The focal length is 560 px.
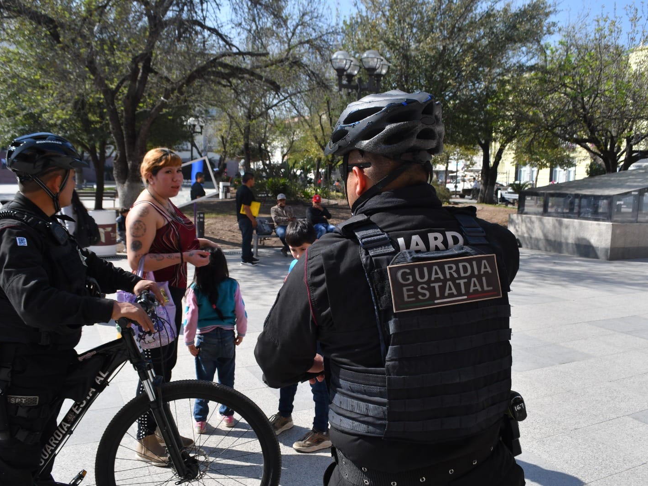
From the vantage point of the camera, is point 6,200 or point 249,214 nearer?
point 6,200

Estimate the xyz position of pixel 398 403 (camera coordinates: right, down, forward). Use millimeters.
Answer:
(199, 428, 1483)

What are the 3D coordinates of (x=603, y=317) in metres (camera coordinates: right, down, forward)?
(3.53, 0.94, 7.05)

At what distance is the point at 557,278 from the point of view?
389 inches

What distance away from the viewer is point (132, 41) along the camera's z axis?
11375 millimetres

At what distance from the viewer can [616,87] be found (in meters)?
15.7

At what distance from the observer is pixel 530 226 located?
46.1 ft

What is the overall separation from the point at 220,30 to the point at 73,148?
1124 centimetres

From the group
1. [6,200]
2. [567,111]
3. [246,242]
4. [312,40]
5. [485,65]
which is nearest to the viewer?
[6,200]

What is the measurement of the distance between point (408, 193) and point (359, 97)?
38.5ft

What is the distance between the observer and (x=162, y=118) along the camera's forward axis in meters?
21.6

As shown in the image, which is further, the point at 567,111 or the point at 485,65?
the point at 485,65

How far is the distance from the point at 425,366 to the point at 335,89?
14510mm

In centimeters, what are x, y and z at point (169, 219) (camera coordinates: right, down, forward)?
(-96, -15, 349)

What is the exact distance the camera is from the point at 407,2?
17698mm

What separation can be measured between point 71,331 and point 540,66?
1948 centimetres

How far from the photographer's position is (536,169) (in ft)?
191

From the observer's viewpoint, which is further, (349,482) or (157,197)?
(157,197)

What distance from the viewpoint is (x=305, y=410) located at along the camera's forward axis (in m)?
4.23

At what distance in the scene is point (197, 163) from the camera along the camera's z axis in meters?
11.8

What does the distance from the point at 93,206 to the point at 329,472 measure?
25.3 m

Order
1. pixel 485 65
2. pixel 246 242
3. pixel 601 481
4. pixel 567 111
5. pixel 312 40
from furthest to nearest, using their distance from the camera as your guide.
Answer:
pixel 485 65 → pixel 567 111 → pixel 312 40 → pixel 246 242 → pixel 601 481

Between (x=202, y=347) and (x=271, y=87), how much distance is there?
11046 mm
